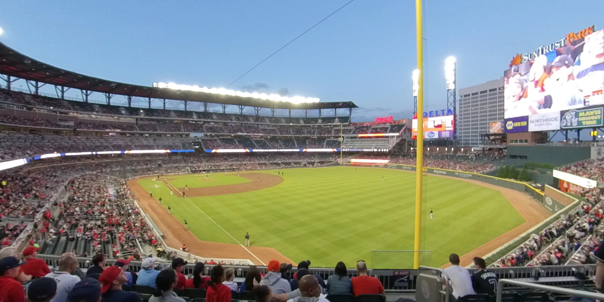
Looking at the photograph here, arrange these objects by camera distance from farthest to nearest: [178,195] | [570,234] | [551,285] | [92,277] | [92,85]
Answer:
[92,85] > [178,195] > [570,234] > [551,285] > [92,277]

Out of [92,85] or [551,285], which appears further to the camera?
[92,85]

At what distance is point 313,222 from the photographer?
69.9ft

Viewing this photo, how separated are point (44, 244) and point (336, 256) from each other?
15312 millimetres

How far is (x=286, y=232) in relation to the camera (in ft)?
63.2

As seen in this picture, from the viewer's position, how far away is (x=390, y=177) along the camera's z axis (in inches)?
1811

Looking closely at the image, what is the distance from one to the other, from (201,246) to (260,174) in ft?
121

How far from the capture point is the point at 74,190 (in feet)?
86.2

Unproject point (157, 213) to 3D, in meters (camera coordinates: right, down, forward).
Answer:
(-12.85, 5.56, 24.36)

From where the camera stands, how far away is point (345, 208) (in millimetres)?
25219

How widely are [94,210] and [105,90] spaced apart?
47604 mm

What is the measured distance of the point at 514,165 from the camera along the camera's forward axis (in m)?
42.1

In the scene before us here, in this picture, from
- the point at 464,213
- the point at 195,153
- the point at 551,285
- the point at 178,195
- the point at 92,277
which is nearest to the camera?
the point at 92,277

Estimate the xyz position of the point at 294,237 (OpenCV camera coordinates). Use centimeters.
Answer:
(-53, 578, 1831)

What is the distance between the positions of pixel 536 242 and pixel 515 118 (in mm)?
33554

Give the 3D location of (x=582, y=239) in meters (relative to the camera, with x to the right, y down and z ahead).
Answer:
(13.04, 4.11, 12.73)

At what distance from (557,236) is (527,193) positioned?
2116cm

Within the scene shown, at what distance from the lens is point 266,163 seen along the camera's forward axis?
69.4 m

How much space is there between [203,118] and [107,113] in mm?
22658

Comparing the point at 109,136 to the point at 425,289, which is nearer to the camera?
the point at 425,289

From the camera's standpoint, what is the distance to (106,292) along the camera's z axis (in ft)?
11.3

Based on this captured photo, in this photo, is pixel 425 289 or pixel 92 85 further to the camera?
pixel 92 85

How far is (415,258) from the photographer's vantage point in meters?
7.11
